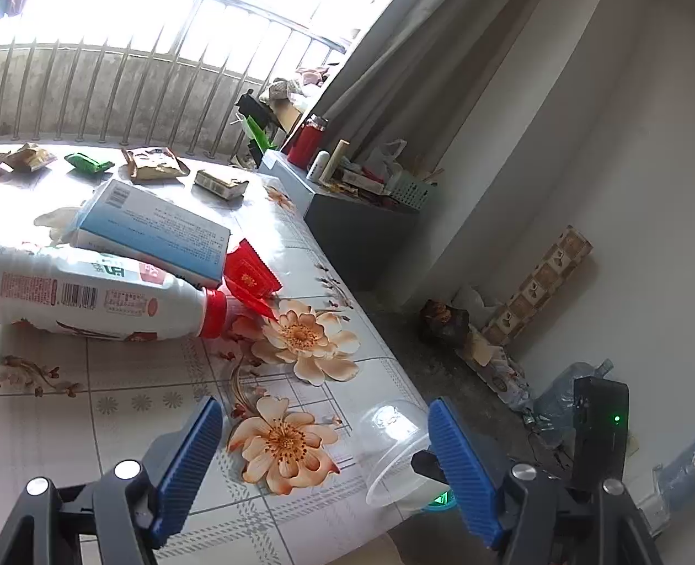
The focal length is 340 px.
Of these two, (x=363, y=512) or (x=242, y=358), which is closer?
(x=363, y=512)

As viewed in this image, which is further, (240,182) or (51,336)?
(240,182)

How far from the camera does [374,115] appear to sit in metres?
1.261

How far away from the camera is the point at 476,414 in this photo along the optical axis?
3.963 ft

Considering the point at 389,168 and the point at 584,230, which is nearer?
the point at 389,168

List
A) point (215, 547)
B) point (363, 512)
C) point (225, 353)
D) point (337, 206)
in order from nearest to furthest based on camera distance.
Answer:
point (215, 547) → point (363, 512) → point (225, 353) → point (337, 206)

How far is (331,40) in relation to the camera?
1.803m

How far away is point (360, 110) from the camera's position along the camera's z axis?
1209 millimetres

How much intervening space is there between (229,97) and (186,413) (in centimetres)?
212.5

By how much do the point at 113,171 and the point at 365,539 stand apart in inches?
22.11

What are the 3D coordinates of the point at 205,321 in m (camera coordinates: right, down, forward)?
(-0.108, 0.028, 0.242)

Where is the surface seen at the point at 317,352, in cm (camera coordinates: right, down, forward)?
(-2.9, 6.9, 32.7)

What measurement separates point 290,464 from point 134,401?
0.121 m

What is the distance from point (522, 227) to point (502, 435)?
106.0 centimetres

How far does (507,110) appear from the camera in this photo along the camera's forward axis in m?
1.177

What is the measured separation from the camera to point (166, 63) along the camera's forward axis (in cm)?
143.9

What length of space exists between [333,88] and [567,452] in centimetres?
198.5

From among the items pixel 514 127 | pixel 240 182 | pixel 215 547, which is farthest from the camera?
pixel 514 127

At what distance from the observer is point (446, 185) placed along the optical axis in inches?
55.05

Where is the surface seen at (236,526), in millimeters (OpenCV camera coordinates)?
(-66, 148, 160)

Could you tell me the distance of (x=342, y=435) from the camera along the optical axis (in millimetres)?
261

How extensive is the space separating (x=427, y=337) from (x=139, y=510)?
56.49 inches

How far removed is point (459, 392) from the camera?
1271mm
